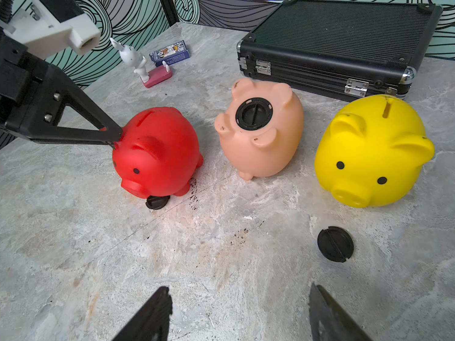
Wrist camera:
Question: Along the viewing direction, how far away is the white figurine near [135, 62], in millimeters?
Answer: The white figurine near [135, 62] sits about 456 millimeters away.

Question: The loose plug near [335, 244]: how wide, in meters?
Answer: 0.04 meters or so.

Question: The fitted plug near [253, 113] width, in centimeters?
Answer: Around 4 centimeters across.

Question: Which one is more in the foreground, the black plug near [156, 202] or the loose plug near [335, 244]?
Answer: Closer: the loose plug

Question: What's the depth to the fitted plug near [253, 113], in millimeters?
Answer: Estimated at 241 millimeters.

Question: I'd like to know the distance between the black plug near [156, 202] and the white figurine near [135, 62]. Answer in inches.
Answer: It comes to 13 inches.

